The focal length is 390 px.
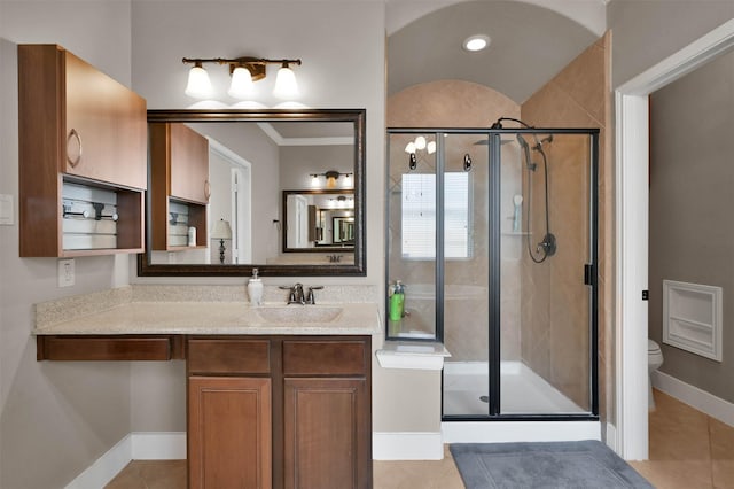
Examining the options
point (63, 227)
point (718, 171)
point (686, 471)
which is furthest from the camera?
point (718, 171)

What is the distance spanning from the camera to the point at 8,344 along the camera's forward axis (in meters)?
1.49

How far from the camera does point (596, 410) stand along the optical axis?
234cm

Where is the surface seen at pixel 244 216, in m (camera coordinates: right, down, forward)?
(-0.70, -0.16, 2.24)

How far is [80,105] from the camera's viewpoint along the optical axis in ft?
5.18

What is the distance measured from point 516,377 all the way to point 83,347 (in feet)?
7.78

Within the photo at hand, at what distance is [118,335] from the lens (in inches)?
64.2

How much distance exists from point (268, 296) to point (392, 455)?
1136 millimetres

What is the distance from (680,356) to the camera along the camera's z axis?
291 centimetres

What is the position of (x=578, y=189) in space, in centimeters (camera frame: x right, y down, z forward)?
(132, -34, 243)

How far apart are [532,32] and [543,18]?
128mm

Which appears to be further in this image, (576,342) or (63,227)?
(576,342)

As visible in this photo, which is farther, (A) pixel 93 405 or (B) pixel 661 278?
(B) pixel 661 278

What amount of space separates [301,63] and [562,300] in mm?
2189

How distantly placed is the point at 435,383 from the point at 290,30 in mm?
2131

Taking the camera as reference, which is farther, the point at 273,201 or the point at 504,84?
the point at 504,84

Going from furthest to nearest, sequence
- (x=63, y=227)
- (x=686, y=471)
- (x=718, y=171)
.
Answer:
(x=718, y=171), (x=686, y=471), (x=63, y=227)

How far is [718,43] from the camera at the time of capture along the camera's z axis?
1608mm

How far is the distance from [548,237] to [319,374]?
1798mm

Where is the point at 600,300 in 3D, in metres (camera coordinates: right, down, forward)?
(1.37, 0.33, 2.29)

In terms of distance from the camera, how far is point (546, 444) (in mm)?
2293

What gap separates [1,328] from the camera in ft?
4.78

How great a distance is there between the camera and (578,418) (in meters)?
2.34
